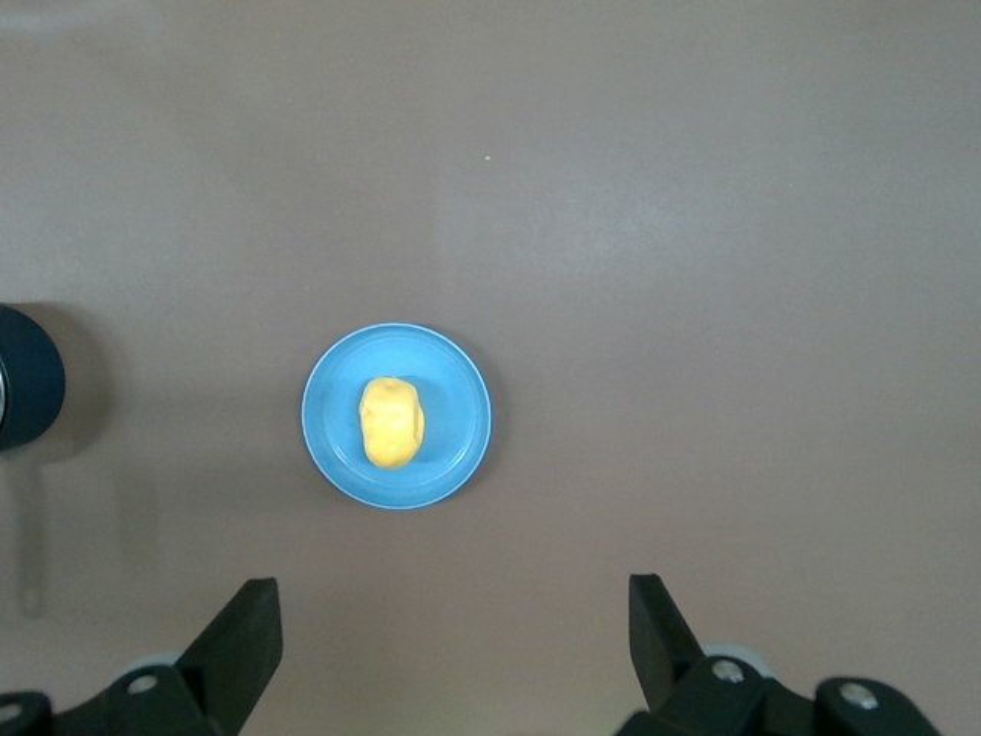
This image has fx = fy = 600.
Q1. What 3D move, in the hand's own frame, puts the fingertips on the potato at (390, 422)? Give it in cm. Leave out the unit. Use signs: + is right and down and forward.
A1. -8.8, 4.0, 42.0

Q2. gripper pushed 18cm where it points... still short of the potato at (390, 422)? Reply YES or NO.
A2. YES.

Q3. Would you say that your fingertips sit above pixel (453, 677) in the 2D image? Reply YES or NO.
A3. YES.

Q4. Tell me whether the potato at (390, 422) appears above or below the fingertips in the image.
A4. Above.

